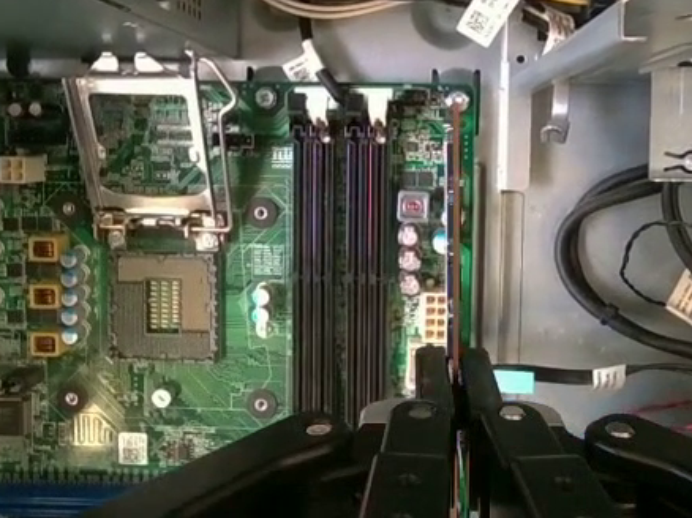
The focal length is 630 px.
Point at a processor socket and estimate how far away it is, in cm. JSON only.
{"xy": [158, 294], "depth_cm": 24.0}
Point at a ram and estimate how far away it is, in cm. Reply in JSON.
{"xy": [455, 247], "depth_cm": 23.1}
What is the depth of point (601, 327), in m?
0.254
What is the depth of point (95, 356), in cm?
24.2
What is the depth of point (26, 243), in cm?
24.0
